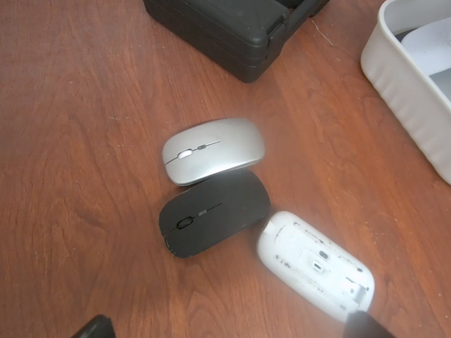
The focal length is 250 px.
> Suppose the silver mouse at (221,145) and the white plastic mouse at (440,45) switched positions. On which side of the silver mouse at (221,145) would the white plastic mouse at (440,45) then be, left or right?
left
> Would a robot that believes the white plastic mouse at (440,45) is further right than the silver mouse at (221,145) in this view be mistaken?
no
